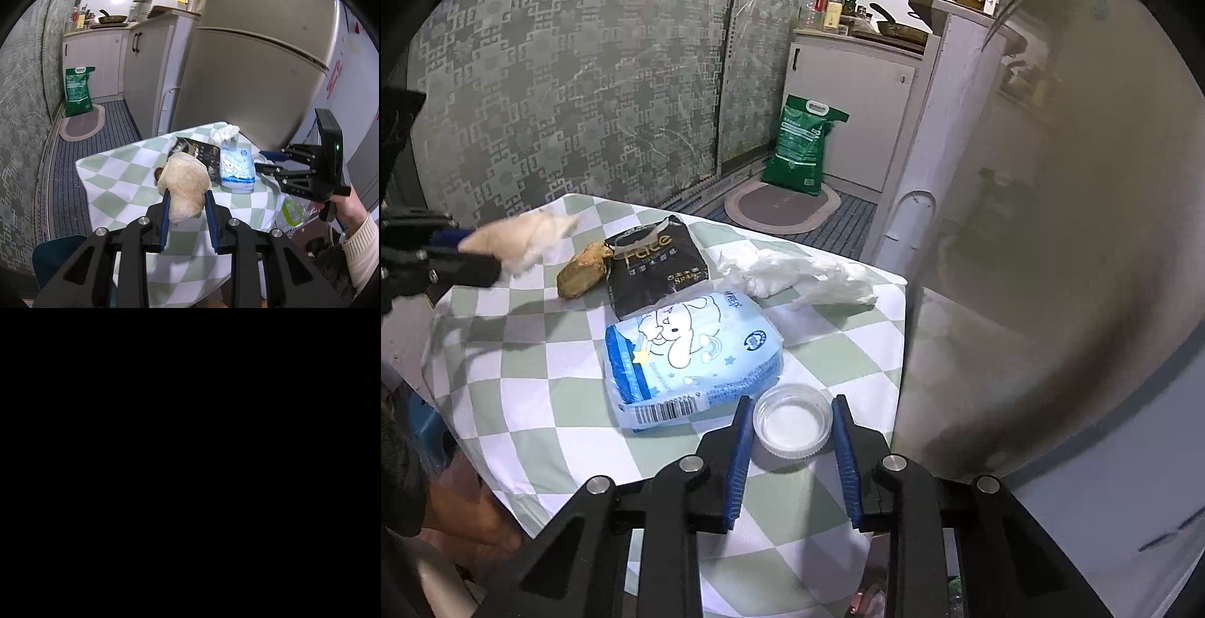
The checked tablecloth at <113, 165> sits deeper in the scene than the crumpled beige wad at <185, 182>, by 62 mm.
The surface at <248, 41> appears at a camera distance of 218 mm.
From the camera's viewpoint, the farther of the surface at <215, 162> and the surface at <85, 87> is the surface at <85, 87>.
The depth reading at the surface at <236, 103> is 303 mm.
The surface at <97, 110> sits 1047 mm from the camera.
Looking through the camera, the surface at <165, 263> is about 107 mm away.
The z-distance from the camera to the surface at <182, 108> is 509 mm.
